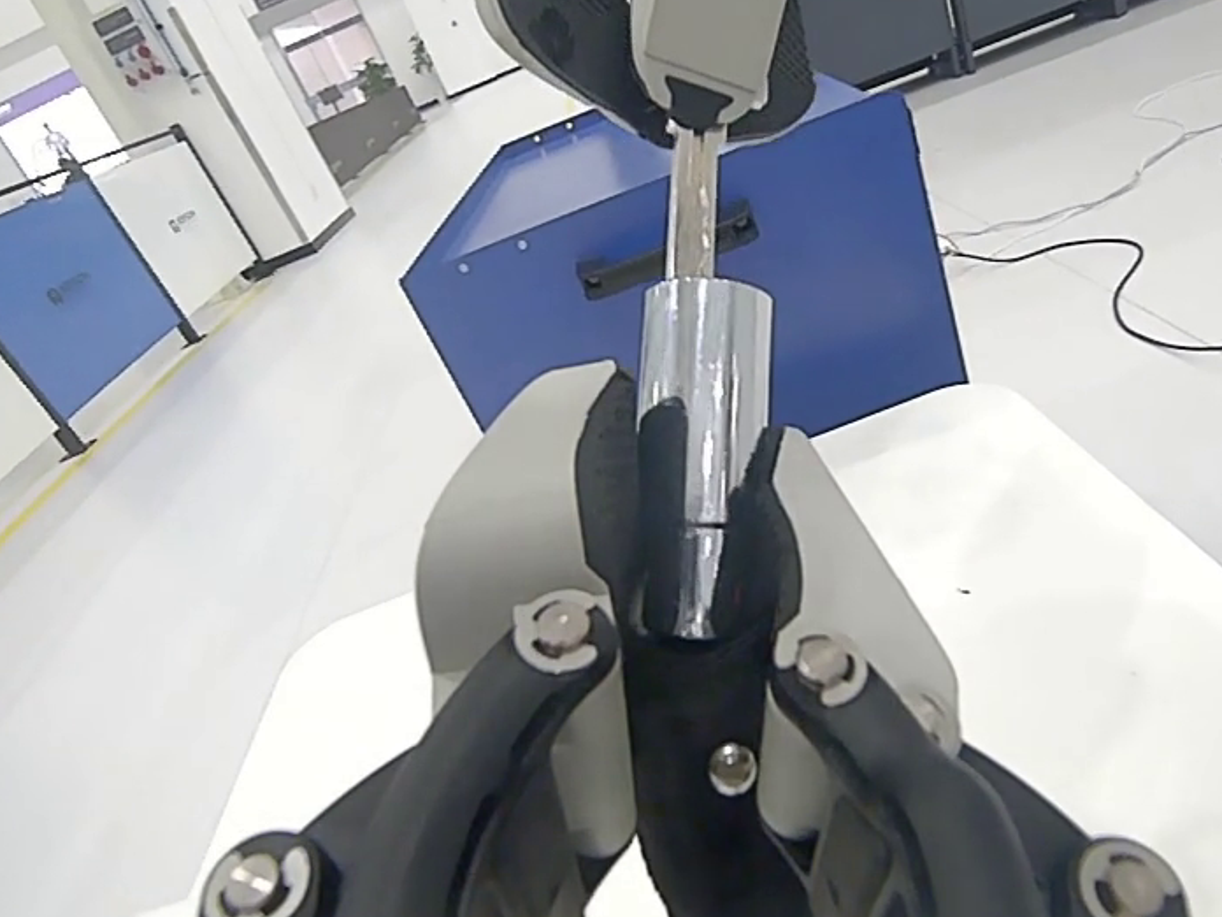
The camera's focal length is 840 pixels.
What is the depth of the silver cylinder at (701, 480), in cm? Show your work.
Physical size ≈ 5.0 cm
Edge pixels: (697, 637), (707, 277)
Size in pixels = sqrt((707 - 697)^2 + (637 - 277)^2) = 360 px
Depth = focal length * physical size / size in pixels = 840 * 5.0 / 360 = 11.7 cm
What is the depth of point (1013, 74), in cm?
367.4
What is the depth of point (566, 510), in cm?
9.7
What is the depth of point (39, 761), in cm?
177.3
